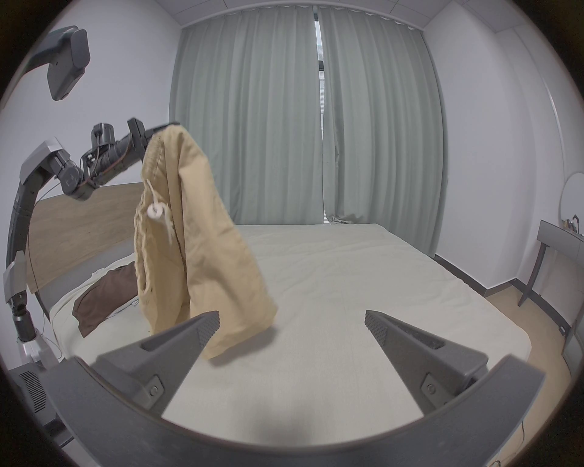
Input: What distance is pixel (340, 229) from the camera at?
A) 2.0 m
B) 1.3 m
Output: B
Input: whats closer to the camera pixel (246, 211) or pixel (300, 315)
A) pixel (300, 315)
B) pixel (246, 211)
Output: A
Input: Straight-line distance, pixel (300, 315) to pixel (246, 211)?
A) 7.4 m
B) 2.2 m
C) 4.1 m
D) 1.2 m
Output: D
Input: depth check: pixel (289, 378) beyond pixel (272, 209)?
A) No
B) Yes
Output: A
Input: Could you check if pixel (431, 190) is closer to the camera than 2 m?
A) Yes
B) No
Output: A
